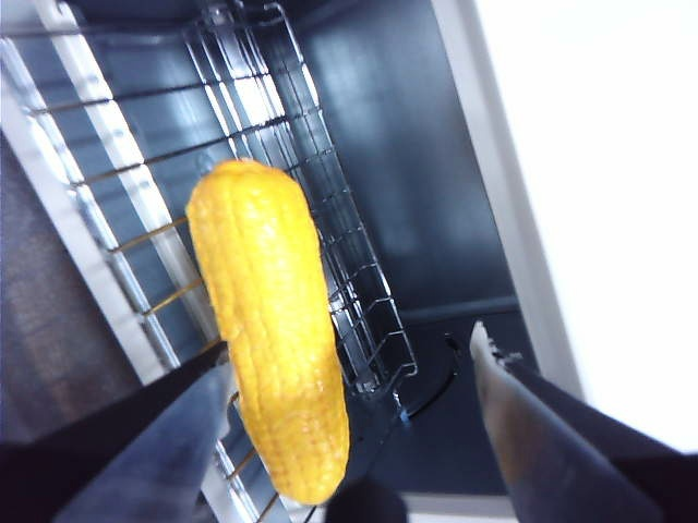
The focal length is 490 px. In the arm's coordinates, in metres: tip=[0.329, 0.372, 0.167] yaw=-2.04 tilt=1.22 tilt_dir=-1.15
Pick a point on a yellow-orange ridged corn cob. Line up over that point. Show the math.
Yellow-orange ridged corn cob: pixel (274, 328)
Going straight down, the gripper lands at: (35, 398)
Error right in the image ≈ 0.013 m
Error up in the image ≈ 0.017 m
Image right, in the arm's axes = (cos(yaw), sin(yaw)) = (cos(-2.04), sin(-2.04)) = (-0.452, -0.892)
Image up, in the arm's axes = (-sin(yaw), cos(yaw)) = (0.892, -0.452)
Move = error right · image right + error up · image up = 0.013 · (-0.452, -0.892) + 0.017 · (0.892, -0.452) = (0.009, -0.019) m
Goal = tip + move = (0.329, 0.372) + (0.009, -0.019) = (0.338, 0.353) m
Length of the move = √(0.009² + (-0.019)²) = 0.021 m
Lined up before the move (within 0.02 m)? 0.021 ≥ 0.02, so no
